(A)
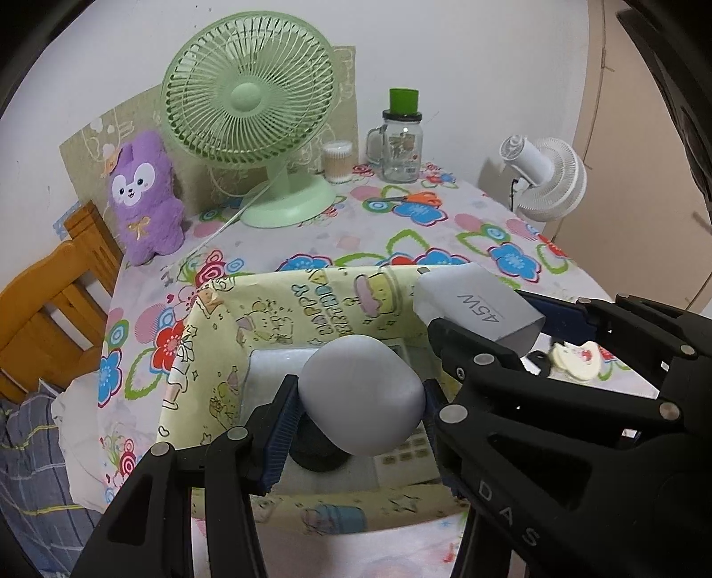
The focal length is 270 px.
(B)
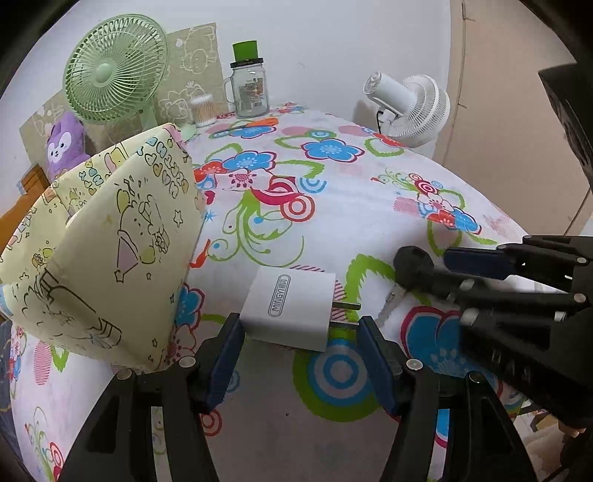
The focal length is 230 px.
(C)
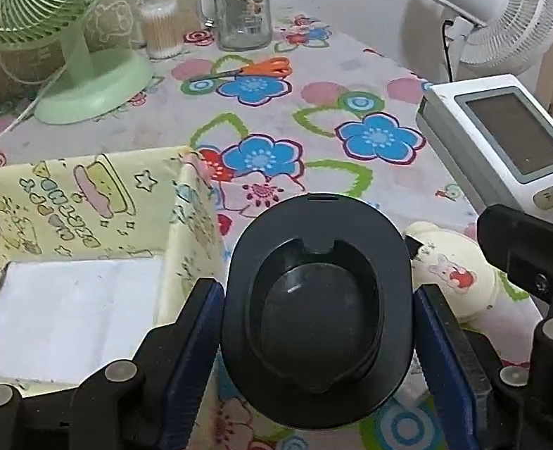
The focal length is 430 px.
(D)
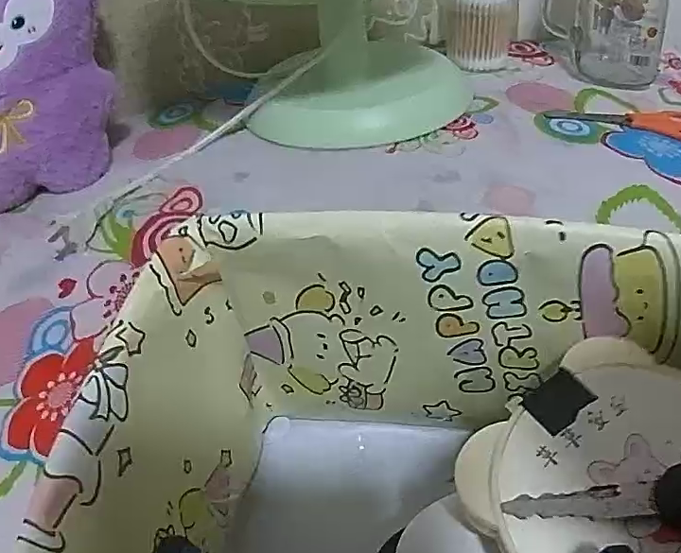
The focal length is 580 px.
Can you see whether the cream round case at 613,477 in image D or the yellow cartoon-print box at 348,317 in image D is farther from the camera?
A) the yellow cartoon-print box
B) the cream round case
A
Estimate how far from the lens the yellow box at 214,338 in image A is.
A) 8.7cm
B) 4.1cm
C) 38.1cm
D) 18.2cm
D
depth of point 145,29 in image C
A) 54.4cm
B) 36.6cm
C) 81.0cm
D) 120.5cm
A
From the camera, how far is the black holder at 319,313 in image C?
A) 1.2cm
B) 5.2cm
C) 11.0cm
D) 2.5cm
C
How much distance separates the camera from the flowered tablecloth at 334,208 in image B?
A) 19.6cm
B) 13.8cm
A
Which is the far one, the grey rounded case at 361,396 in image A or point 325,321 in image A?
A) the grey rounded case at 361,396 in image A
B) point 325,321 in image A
B
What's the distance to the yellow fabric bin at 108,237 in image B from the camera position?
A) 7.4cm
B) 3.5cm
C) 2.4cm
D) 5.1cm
A
